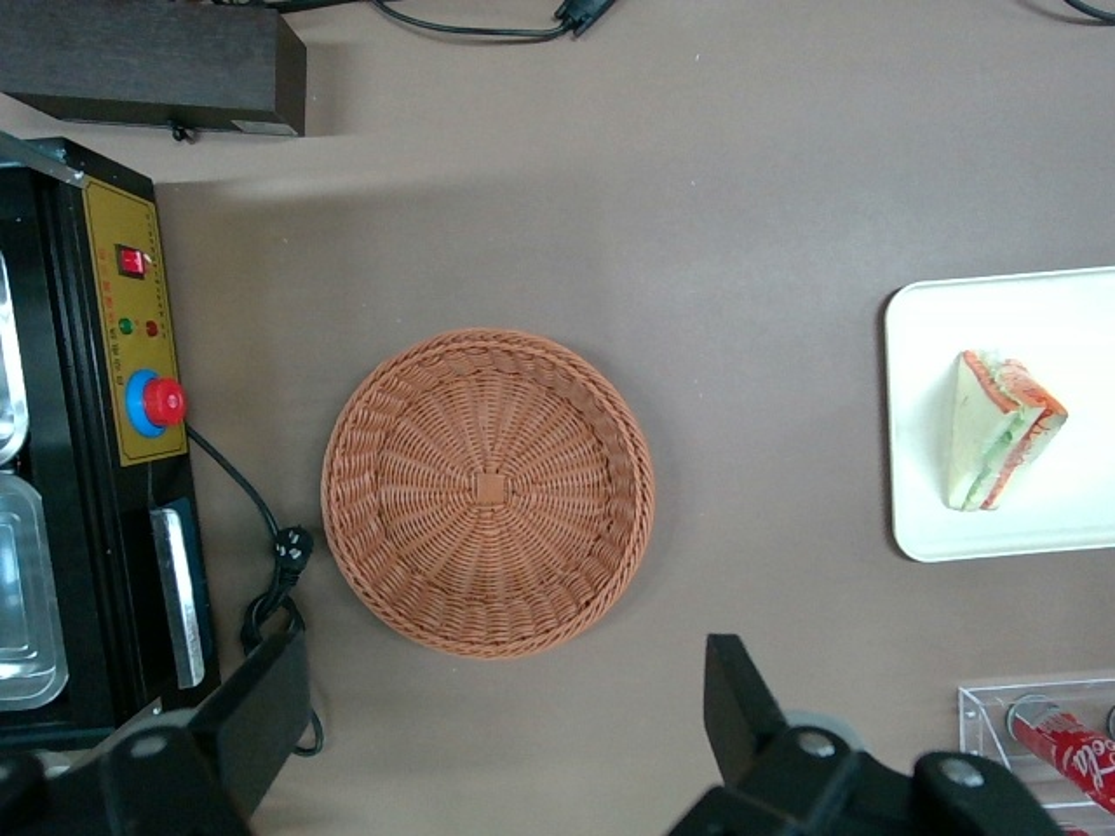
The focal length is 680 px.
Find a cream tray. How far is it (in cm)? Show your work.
Location: (924, 401)
Endpoints: (998, 277), (1007, 554)
Span in pixels = sqrt((1007 - 998)^2 + (554 - 277)^2) = 277 px
True span: about 26.4 cm
Depth = focal length * true span / span in pixels = 680 * 26.4 / 277 = 64.8 cm
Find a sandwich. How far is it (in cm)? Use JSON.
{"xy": [997, 427], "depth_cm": 55.7}
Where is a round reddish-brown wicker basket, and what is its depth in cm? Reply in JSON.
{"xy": [490, 493], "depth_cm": 63.0}
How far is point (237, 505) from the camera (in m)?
0.648
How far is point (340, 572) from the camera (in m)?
0.654
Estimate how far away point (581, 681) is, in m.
0.663
